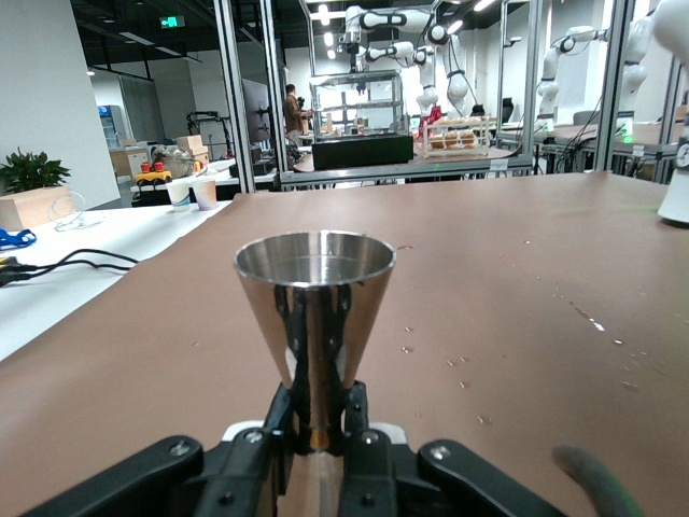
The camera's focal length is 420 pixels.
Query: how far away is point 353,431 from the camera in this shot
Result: Relative to the camera, point 353,431 sits at a depth of 5.0 inches.
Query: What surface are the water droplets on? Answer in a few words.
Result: A brown tabletop
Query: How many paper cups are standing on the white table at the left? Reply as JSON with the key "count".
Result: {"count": 2}
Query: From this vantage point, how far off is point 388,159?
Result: Point 388,159 lies at roughly 78.7 inches from the camera.
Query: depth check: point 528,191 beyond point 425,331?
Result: yes
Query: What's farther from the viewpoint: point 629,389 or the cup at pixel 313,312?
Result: Measured from the camera, the farther of point 629,389 and the cup at pixel 313,312 is point 629,389.
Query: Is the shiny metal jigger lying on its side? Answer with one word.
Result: No
